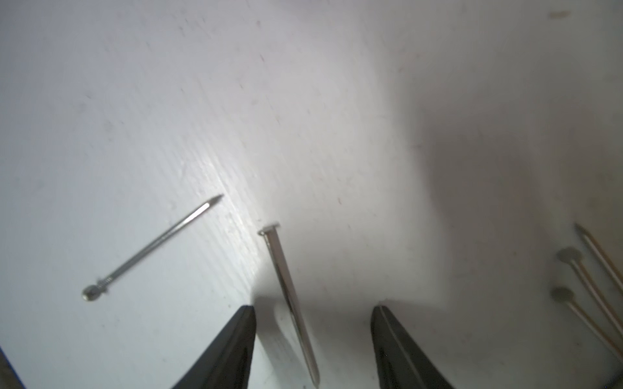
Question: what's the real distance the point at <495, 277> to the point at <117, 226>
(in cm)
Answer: Looks like 15.8 cm.

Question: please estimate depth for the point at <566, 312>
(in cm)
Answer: 8.9 cm or so.

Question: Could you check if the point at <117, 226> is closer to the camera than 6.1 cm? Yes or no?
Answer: No

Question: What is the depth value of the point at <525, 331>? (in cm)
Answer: Approximately 9.0 cm.

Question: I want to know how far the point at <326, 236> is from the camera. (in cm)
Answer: The point at <326, 236> sits about 8.9 cm away.

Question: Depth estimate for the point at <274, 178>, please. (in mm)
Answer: The depth is 87 mm.

